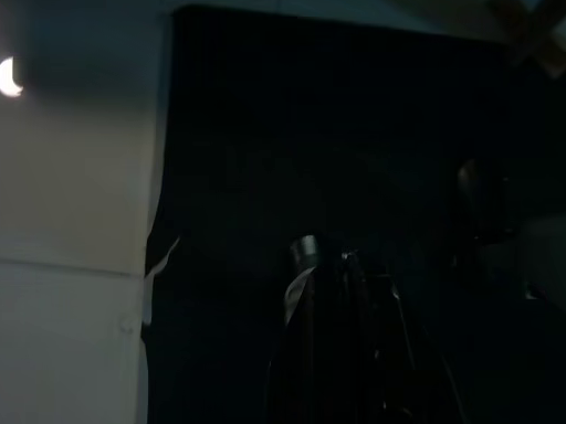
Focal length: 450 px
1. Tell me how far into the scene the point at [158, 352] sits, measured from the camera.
about 0.616 meters
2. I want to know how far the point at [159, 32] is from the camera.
about 0.632 meters
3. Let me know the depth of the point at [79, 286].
about 0.632 meters
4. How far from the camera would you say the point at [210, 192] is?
about 0.617 meters
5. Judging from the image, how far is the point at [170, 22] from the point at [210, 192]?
about 0.247 meters
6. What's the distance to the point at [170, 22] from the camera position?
about 0.631 meters
